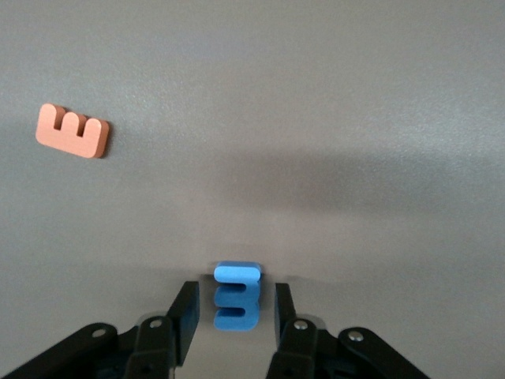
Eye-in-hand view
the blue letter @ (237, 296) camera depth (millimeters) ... 161
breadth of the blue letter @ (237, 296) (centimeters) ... 2.4
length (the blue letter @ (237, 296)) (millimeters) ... 38
